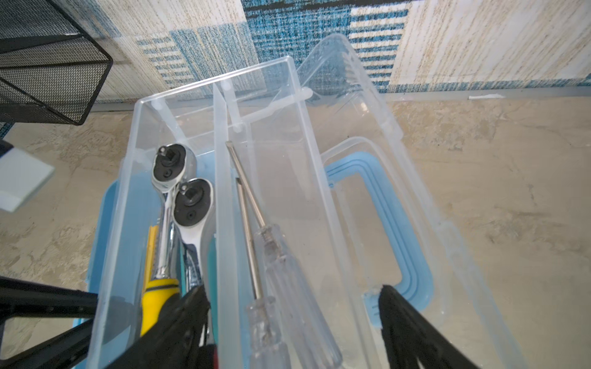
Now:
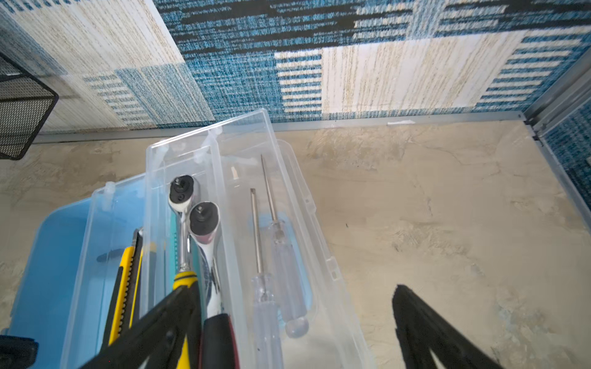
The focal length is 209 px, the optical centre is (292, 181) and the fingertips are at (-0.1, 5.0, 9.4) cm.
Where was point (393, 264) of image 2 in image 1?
[488, 257]
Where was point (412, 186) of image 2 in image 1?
[508, 169]
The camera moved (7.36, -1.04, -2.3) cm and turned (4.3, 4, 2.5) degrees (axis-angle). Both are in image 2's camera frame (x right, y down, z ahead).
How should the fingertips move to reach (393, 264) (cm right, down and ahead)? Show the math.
In image 1: (488, 257)
Lens distortion: small
Corrected for the turn = (488, 257) rotated by (-4.3, -4, -2.5) degrees = (470, 262)
Shift in x = 470 - 393 = 77 px
Pixels from centre = 470 - 292 = 178 px
Depth = (focal length * move right - pixels from centre * move ahead) / shift = (209 * 7.36 - 178 * (-2.3)) / 77 = (1538.24 - (-409.4)) / 77 = 1947.64 / 77 = 25.3 cm
Right of the camera: about 12.3 cm
Down from the camera: about 9.5 cm
Offset = (right, down, depth) - fingertips = (12.3, 9.5, 25.3) - (-0.1, 5.0, 9.4) = (12.4, 4.5, 15.9) cm
Between the fingers? no
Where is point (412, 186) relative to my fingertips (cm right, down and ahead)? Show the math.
In image 1: (508, 169)
Lens distortion: small
Corrected for the turn = (508, 169) rotated by (-4.3, -4, -2.5) degrees = (479, 177)
Shift in x = 479 - 412 = 67 px
Pixels from centre = 479 - 292 = 187 px
Depth = (focal length * move right - pixels from centre * move ahead) / shift = (209 * 7.36 - 187 * (-2.3)) / 67 = (1538.24 - (-430.1)) / 67 = 1968.34 / 67 = 29.4 cm
Right of the camera: about 17.0 cm
Down from the camera: about 0.6 cm
Offset = (right, down, depth) - fingertips = (17.0, 0.6, 29.4) - (-0.1, 5.0, 9.4) = (17.1, -4.4, 20.0) cm
Between the fingers? no
